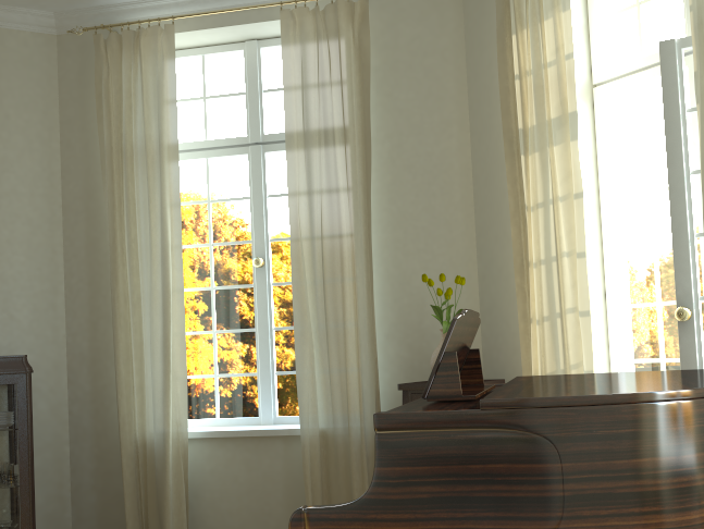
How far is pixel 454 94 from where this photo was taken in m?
5.80

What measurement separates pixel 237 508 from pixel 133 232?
1835 millimetres

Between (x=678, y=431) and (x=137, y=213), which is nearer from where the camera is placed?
(x=678, y=431)

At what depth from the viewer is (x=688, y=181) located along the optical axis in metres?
4.45

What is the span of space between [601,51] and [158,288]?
293 centimetres

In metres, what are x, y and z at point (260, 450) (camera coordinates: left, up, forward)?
(0.56, -1.14, 5.91)

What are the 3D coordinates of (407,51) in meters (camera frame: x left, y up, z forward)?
(-0.34, 1.29, 5.88)

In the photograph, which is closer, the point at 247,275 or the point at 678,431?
the point at 678,431

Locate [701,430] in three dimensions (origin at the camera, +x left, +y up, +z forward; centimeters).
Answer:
(-90, -43, 248)

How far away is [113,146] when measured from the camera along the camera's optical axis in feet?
19.9

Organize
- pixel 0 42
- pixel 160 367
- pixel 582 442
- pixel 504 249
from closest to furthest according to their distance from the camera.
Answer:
pixel 582 442, pixel 504 249, pixel 160 367, pixel 0 42

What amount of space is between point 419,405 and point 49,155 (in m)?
4.27

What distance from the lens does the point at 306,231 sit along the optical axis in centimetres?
585

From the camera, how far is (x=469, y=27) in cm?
577

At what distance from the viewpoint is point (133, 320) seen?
5.99 metres

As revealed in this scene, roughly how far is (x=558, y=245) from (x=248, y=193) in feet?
7.61

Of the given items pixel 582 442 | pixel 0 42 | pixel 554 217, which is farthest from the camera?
pixel 0 42

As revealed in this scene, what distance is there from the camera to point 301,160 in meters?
5.87

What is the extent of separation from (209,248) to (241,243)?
222 millimetres

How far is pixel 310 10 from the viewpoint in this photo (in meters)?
5.90

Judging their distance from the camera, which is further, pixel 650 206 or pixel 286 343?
pixel 286 343

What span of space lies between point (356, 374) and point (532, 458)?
128 inches

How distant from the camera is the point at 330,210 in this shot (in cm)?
574
